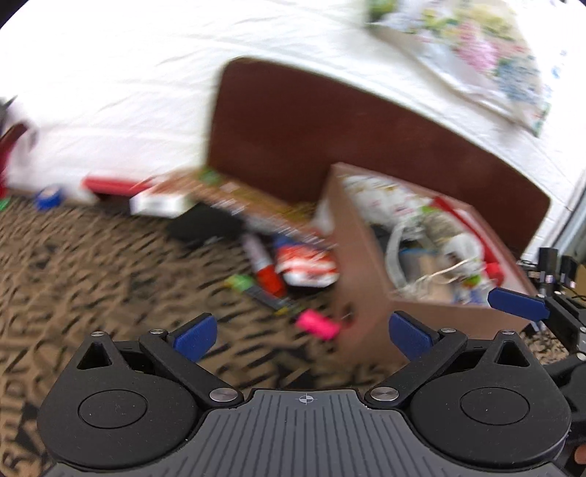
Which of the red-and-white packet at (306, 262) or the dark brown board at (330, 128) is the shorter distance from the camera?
the red-and-white packet

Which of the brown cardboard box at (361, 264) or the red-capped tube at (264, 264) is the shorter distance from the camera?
the brown cardboard box

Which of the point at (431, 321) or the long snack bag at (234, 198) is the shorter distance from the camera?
the point at (431, 321)

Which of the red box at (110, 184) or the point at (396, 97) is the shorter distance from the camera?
the red box at (110, 184)

